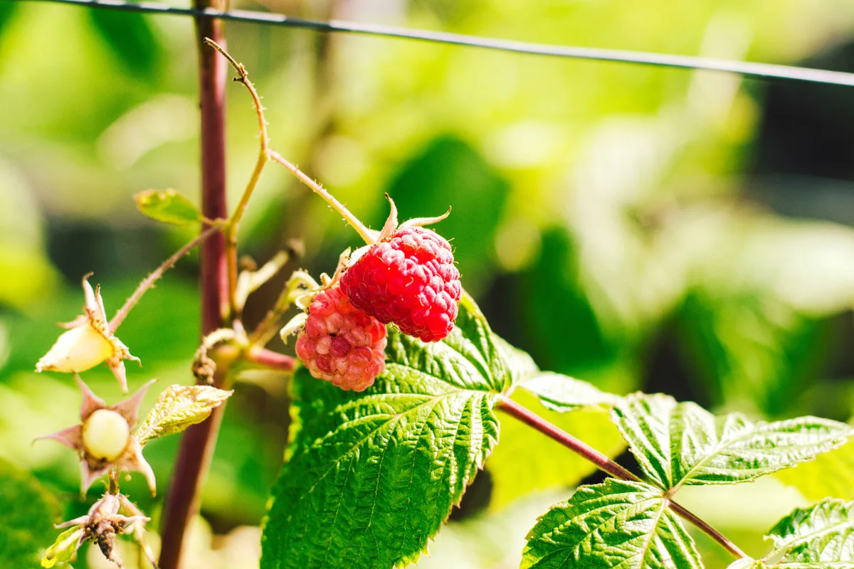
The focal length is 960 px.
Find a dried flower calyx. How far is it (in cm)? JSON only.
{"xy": [88, 342], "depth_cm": 16.0}
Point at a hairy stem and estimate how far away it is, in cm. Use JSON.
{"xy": [605, 466], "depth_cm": 18.0}
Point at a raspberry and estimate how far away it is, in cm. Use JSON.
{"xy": [407, 282], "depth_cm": 16.5}
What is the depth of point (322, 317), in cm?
17.0
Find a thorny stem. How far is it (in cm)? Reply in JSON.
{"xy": [255, 171], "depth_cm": 17.1}
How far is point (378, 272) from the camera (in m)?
0.166
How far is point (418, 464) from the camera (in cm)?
17.6
